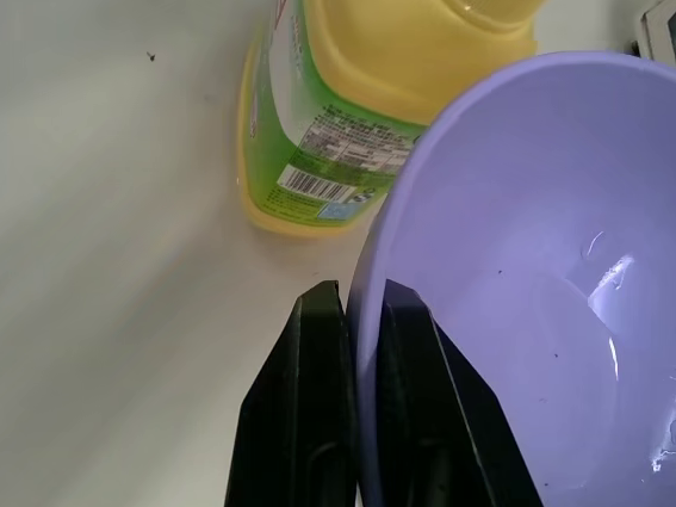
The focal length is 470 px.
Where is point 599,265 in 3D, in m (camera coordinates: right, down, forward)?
(0.079, 0.004, 0.142)

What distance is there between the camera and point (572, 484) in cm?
13.1

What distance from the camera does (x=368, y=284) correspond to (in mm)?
74

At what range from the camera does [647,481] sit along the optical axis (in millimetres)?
135

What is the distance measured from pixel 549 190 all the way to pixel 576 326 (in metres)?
0.043

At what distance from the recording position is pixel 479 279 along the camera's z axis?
133 mm

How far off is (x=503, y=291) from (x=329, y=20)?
91 mm

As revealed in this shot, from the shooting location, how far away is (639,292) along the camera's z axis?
145mm

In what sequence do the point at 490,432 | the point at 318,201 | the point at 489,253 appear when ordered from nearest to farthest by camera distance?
the point at 490,432, the point at 489,253, the point at 318,201

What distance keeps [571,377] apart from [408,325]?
0.301 ft

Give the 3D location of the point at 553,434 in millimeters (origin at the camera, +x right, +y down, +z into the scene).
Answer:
(61, 51, 133)

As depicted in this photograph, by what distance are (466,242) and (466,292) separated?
0.047ft

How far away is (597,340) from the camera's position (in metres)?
0.143

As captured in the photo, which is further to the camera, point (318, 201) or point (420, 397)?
point (318, 201)

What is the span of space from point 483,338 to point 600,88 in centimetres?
6.9

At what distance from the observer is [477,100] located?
0.280ft

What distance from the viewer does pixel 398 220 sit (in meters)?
0.077

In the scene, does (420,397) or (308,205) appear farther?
(308,205)

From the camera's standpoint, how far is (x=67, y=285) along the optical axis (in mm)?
230

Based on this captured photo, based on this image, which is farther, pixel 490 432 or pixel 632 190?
pixel 632 190

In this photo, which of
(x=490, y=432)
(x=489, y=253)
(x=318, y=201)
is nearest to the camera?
(x=490, y=432)

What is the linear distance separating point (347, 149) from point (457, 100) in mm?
75

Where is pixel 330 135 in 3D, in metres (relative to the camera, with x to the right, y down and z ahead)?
(-0.002, -0.038, 0.150)
